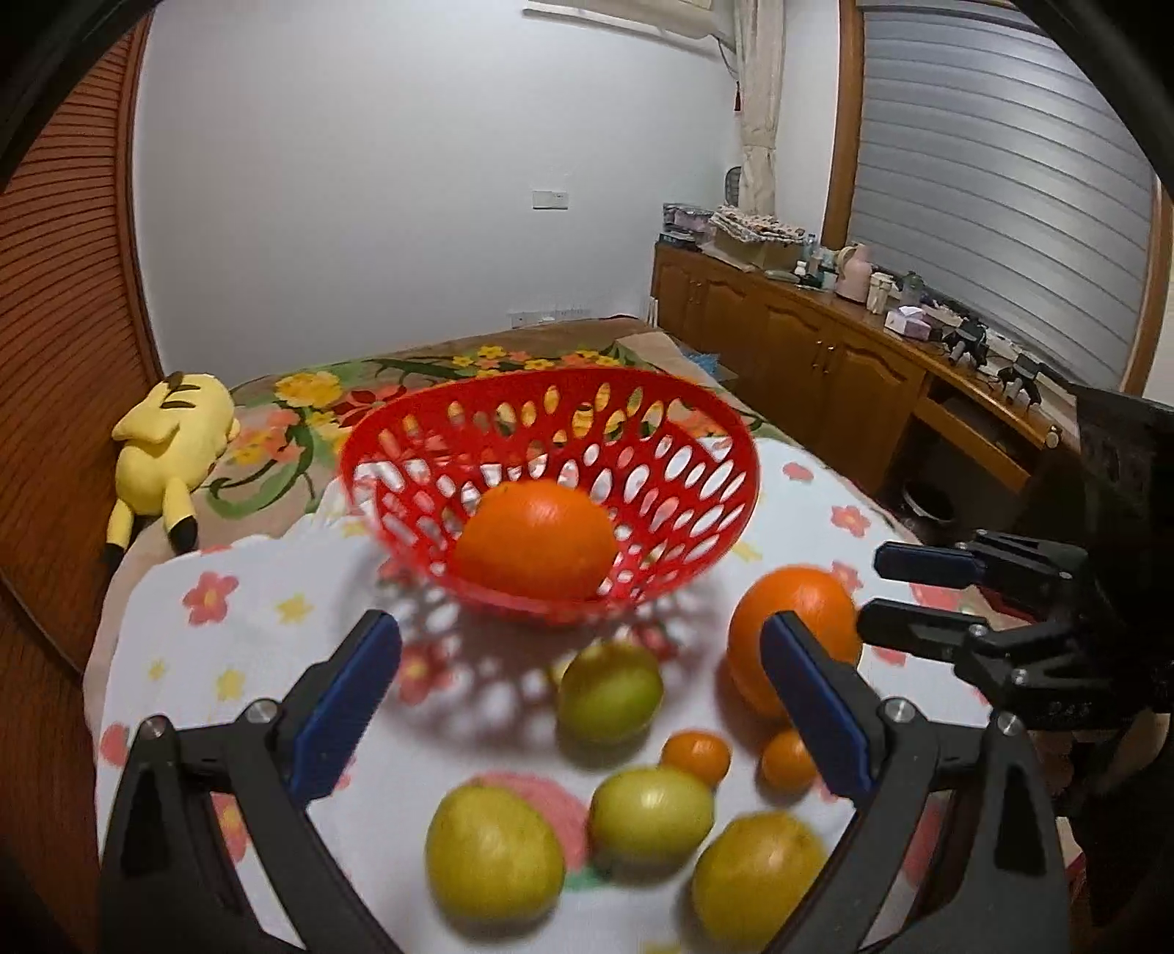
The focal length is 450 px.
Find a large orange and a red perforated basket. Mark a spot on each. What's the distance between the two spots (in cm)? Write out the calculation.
Large orange: at (536, 540), depth ≈ 23.6 cm
Red perforated basket: at (665, 412), depth ≈ 34.2 cm
Gap across the image ≈ 12.3 cm
Depth gap = 34.2 − 23.6 = 10.6 cm
Straight-line distance = √(gap across the image² + depth gap²) = √(12.3² + 10.6²) = 16.2 cm
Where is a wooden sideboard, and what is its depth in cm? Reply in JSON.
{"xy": [844, 360], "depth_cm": 130.6}
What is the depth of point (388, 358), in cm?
123.2
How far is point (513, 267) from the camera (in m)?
1.939
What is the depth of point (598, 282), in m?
2.159
